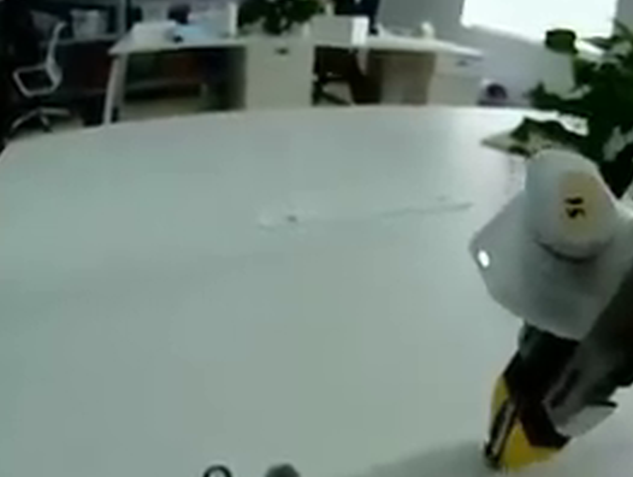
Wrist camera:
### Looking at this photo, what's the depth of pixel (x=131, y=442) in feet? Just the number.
1.1

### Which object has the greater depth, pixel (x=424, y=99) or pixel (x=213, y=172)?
pixel (x=424, y=99)

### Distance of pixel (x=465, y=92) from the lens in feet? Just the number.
10.4

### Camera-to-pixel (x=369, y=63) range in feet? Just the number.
12.1

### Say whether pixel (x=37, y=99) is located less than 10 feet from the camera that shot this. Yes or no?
no

